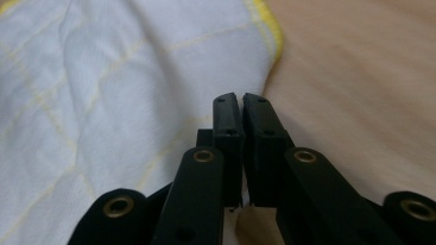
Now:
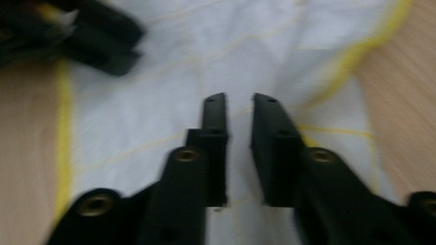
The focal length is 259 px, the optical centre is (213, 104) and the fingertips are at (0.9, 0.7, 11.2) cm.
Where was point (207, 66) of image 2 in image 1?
[57, 95]
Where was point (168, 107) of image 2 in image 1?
[25, 167]
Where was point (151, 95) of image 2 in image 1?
[6, 162]
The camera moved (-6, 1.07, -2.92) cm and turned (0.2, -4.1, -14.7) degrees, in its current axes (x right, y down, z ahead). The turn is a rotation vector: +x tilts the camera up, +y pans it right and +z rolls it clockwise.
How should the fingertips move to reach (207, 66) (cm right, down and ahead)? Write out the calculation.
In image 1: (57, 95)
Lens distortion: small
Without the rotation = (57, 95) rotated by (-0.2, 4.1, 14.7) degrees = (88, 61)
Shift in x = 88 - 207 = -119 px
Pixels from centre = 88 - 213 = -125 px
Depth = (focal length × move right - pixels from centre × move ahead) / shift = (259 × (-6) - (-125) × (-2.92)) / (-119) = (-1554 - 365) / (-119) = -1919 / (-119) = 16.1 cm
Right of the camera = (x - centre x) × depth / focal length = (207 - 213) × 16.1 / 259 = -0.4 cm
Down from the camera = (y - centre y) × depth / focal length = (66 - 104) × 16.1 / 259 = -2.4 cm
From the fingertips = (right, down, depth) - fingertips = (-0.4, -2.4, 16.1) - (0.9, 0.7, 11.2) = (-1.3, -3.1, 4.9) cm
Between the fingers? no
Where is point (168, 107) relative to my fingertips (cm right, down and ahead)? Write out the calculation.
In image 1: (25, 167)
Lens distortion: small
Without the rotation = (25, 167) rotated by (-0.2, 4.1, 14.7) degrees = (42, 120)
Shift in x = 42 - 168 = -126 px
Pixels from centre = 42 - 213 = -171 px
Depth = (focal length × move right - pixels from centre × move ahead) / shift = (259 × (-6) - (-171) × (-2.92)) / (-126) = (-1554 - 499.32) / (-126) = -2053.32 / (-126) = 16.3 cm
Right of the camera = (x - centre x) × depth / focal length = (168 - 213) × 16.3 / 259 = -2.8 cm
Down from the camera = (y - centre y) × depth / focal length = (107 - 104) × 16.3 / 259 = 0.2 cm
From the fingertips = (right, down, depth) - fingertips = (-2.8, 0.2, 16.3) - (0.9, 0.7, 11.2) = (-3.7, -0.5, 5.1) cm
Between the fingers? no
